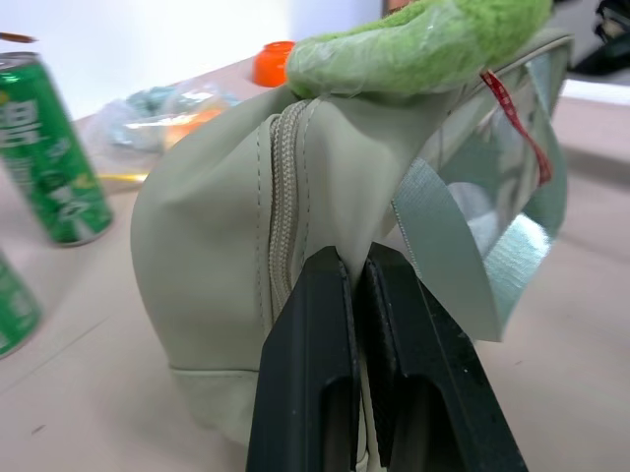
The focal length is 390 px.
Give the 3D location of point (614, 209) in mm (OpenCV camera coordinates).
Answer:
(245, -21, 316)

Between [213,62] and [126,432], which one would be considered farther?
[213,62]

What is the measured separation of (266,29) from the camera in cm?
77.8

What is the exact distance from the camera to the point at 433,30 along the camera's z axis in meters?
0.079

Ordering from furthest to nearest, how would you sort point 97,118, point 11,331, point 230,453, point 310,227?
1. point 97,118
2. point 11,331
3. point 230,453
4. point 310,227

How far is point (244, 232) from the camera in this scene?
4.31 inches

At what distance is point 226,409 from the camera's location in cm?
14.2

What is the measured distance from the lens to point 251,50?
2.514 feet

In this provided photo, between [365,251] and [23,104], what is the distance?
0.277 m

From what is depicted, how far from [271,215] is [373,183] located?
0.031 meters

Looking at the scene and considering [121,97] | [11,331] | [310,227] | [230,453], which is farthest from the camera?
[121,97]

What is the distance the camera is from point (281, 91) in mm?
122

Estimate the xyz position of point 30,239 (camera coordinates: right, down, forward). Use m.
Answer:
(-0.244, 0.004, 0.327)

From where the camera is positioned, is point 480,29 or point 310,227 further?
point 310,227

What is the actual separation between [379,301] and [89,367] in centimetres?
22.3

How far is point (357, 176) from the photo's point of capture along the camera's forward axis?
0.091 meters

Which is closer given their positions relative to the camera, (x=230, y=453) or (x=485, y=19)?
(x=485, y=19)

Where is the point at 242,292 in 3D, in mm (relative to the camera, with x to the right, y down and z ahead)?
(-22, 17, 115)

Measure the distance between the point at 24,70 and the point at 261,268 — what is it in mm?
251

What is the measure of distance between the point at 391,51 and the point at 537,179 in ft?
0.476

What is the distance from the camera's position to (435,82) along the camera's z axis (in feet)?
0.280

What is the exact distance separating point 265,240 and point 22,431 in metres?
0.190

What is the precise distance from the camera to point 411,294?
0.229ft
